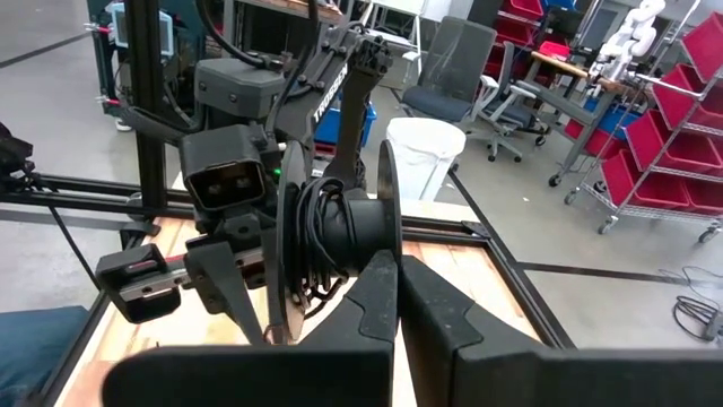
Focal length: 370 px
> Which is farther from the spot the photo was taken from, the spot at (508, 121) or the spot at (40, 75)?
The spot at (508, 121).
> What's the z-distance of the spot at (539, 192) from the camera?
3.20 meters.
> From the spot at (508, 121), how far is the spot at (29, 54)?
4.15 meters.
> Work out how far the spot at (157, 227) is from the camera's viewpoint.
0.67 meters.
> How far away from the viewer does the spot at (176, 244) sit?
0.65 meters.
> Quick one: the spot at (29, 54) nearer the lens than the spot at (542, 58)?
Yes.
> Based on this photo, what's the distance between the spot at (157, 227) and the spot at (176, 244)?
0.06 meters.
